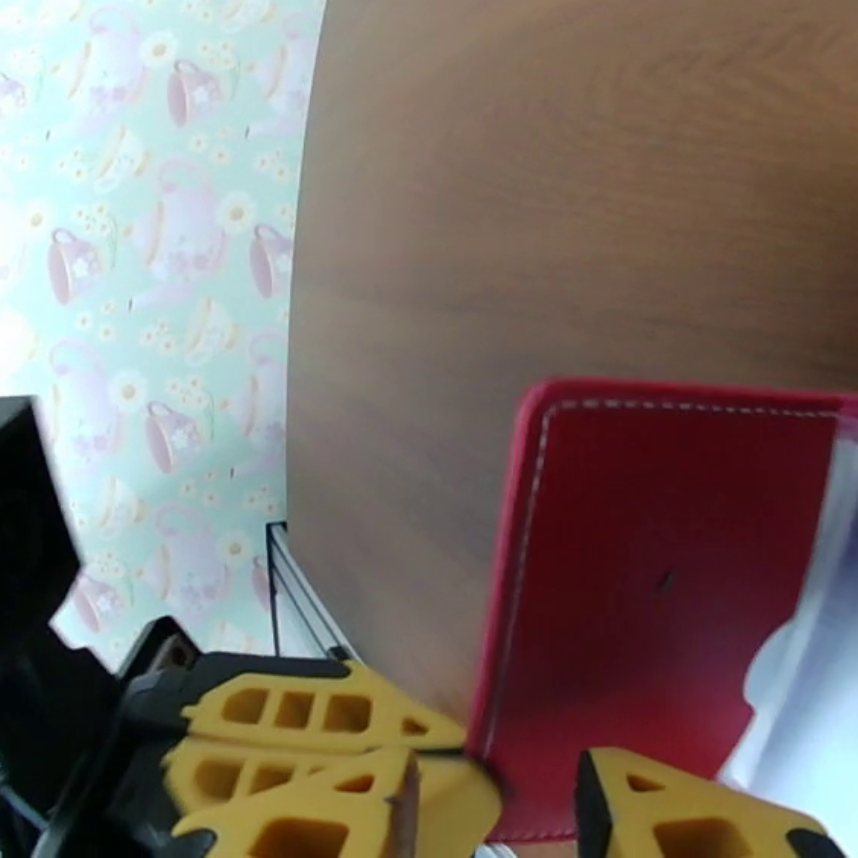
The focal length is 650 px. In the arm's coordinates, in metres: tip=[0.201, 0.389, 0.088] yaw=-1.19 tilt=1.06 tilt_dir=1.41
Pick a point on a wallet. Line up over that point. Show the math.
Wallet: pixel (825, 603)
Spot straight below the gripper: (667, 707)
Error right in the image ≈ 0.003 m
Error up in the image ≈ 0.011 m
Image right, in the arm's axes = (cos(yaw), sin(yaw)) = (cos(-1.19), sin(-1.19)) = (0.372, -0.928)
Image up, in the arm's axes = (-sin(yaw), cos(yaw)) = (0.928, 0.372)
Move = error right × image right + error up × image up = 0.003 × (0.372, -0.928) + 0.011 × (0.928, 0.372) = (0.011, 0.001) m
Target = tip + move = (0.201, 0.389) + (0.011, 0.001) = (0.212, 0.390) m
Distance to move = √(0.011² + 0.001²) = 0.011 m
Lined up before the move (within 0.02 m)? 0.011 < 0.02, so yes
